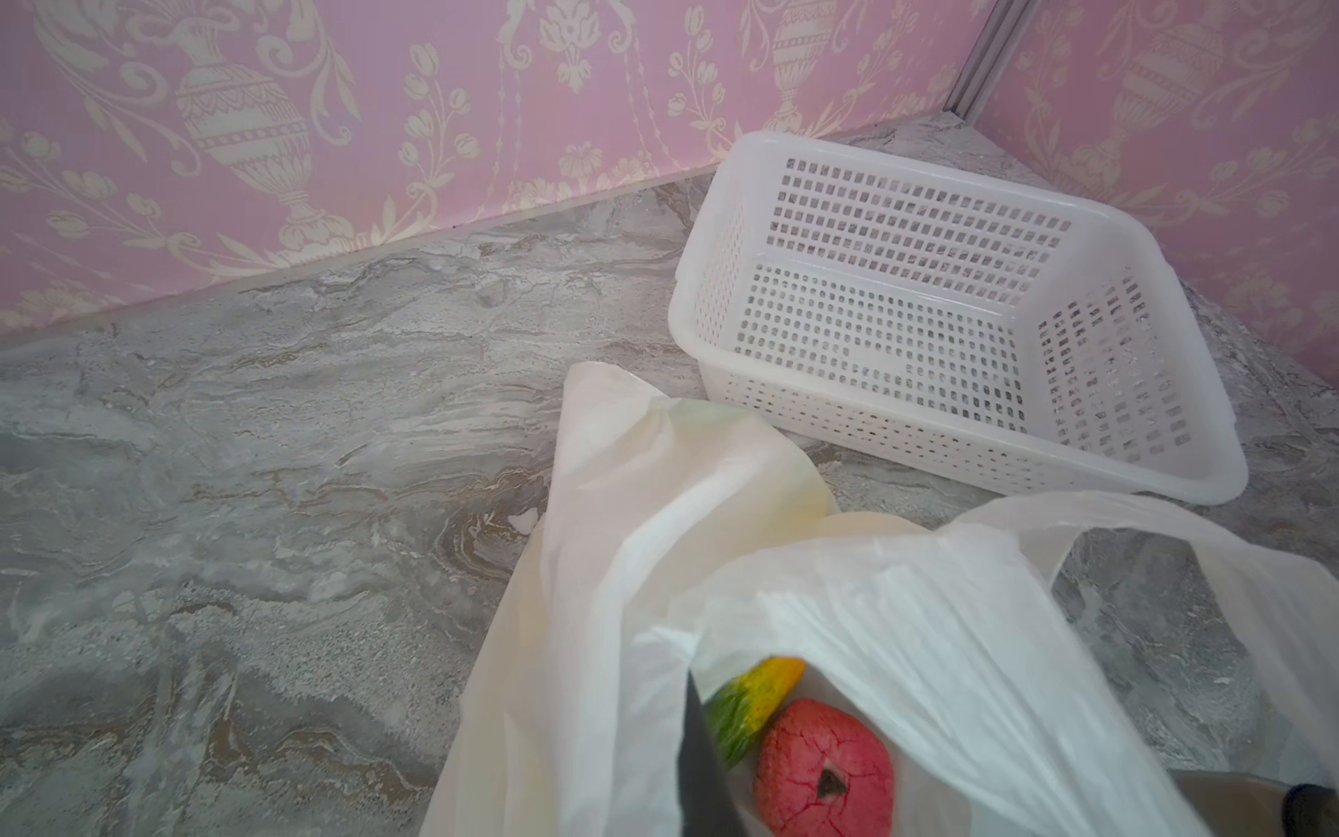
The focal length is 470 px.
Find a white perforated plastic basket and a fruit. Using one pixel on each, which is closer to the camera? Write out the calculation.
White perforated plastic basket: pixel (950, 321), depth ~ 46.5 cm
Fruit: pixel (825, 762), depth ~ 22.8 cm
Depths: 22.8 < 46.5
Closer to the camera: fruit
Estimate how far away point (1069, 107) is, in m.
0.616
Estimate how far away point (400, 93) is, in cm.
41.8
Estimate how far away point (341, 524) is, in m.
0.334
